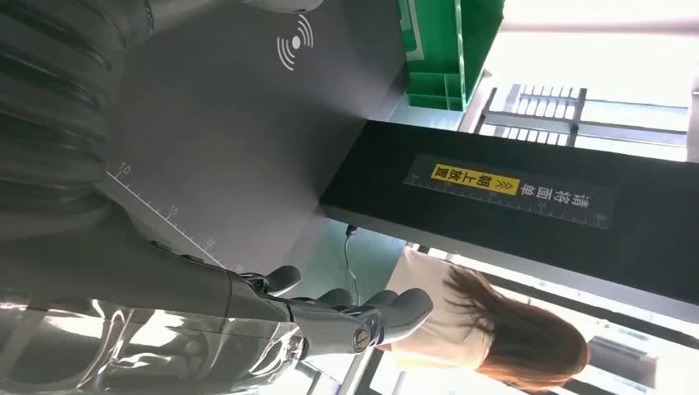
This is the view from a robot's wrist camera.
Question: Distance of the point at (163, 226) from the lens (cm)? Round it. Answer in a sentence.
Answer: It's roughly 26 cm from the lens.

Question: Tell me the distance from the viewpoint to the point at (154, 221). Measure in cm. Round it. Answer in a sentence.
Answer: It's roughly 26 cm from the lens.

